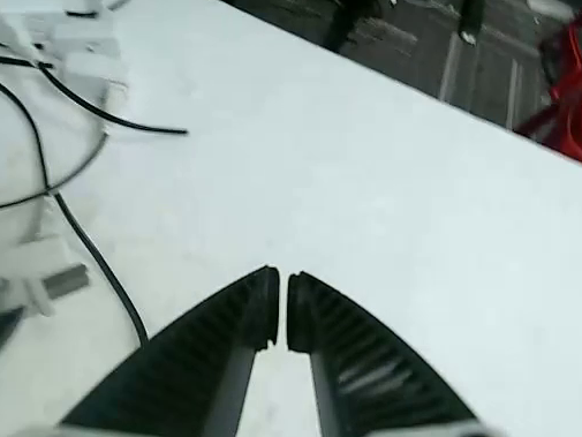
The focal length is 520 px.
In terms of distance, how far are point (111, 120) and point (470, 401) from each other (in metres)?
0.339

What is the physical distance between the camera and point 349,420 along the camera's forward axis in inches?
3.35

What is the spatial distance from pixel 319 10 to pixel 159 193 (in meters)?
1.318

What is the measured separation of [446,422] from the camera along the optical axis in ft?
0.277

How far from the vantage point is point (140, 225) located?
0.375 metres

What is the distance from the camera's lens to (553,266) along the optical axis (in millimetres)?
455

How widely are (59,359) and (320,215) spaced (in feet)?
0.690

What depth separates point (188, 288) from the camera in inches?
14.26

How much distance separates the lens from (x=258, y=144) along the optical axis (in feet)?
1.430

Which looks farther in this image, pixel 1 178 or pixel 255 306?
pixel 1 178

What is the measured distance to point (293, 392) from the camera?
0.347m

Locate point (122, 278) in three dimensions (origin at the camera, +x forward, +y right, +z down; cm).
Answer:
(35.5, -11.3, 4.0)

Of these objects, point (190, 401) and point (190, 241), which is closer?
point (190, 401)

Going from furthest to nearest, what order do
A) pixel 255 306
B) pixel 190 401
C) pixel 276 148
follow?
pixel 276 148
pixel 255 306
pixel 190 401

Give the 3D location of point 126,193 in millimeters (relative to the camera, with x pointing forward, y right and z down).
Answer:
(385, -121, -19)

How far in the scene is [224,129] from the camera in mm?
434

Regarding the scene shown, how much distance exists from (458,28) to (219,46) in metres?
1.513

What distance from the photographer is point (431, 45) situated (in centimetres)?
169.3

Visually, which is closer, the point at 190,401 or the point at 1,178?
the point at 190,401

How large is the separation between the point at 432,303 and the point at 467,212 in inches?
3.87

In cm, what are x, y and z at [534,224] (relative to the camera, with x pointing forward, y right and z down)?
(47.1, 21.9, 0.5)

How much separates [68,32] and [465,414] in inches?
17.54

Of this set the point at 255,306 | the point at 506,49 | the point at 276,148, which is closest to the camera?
the point at 255,306
